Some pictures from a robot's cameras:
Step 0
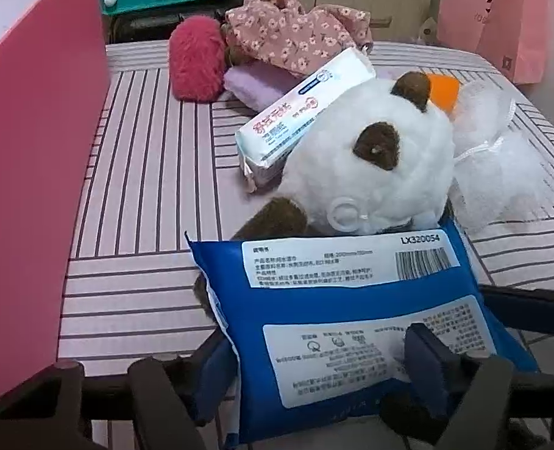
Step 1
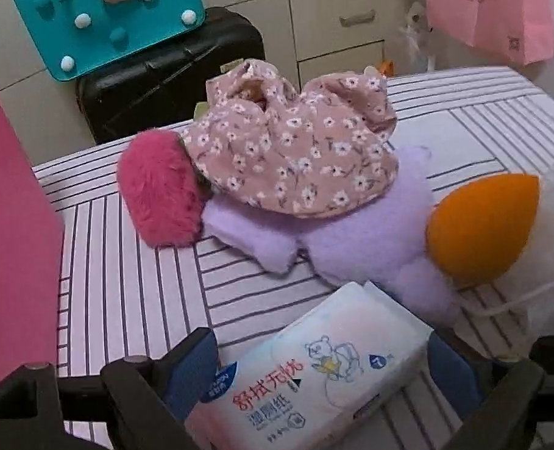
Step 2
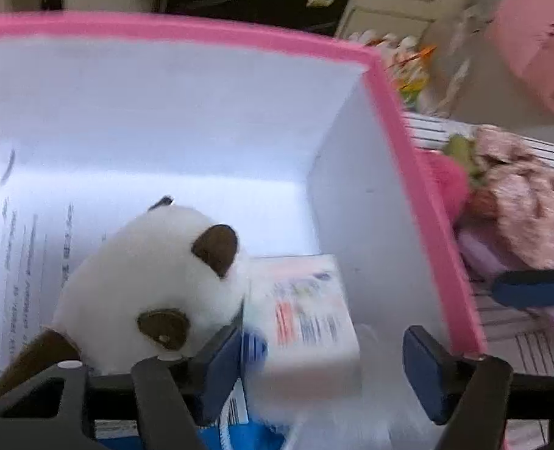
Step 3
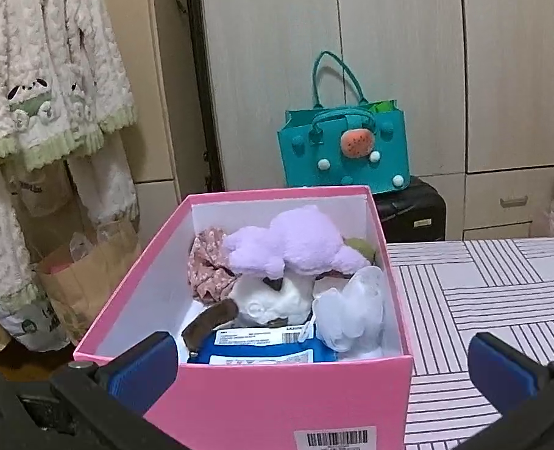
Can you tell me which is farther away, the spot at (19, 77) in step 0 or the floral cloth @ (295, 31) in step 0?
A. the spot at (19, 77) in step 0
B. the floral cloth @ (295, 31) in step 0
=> B.
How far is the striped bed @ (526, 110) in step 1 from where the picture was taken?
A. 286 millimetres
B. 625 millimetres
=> A.
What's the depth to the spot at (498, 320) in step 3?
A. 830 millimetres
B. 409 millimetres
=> B.
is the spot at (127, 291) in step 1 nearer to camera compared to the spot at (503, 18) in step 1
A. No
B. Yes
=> B.
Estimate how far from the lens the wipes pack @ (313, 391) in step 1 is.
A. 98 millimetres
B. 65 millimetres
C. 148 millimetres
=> C.
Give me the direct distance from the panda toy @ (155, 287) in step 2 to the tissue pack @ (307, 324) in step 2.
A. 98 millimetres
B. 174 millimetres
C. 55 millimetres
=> C.
